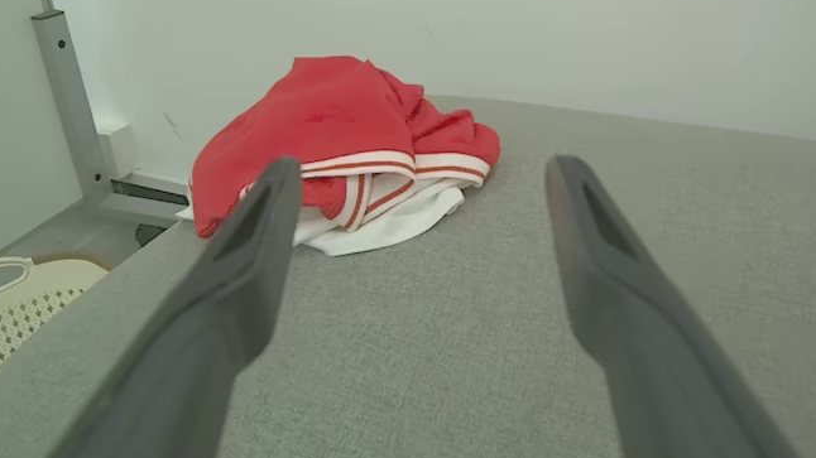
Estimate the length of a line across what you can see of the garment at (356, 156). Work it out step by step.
Real size ~ 19.7 cm
Endpoints: (212, 138), (488, 173)
Size in the image = sqrt((488 - 212)**2 + (173 - 138)**2) = 278 px
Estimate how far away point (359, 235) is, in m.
0.377
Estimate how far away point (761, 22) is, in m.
0.630
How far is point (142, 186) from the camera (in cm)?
110.8
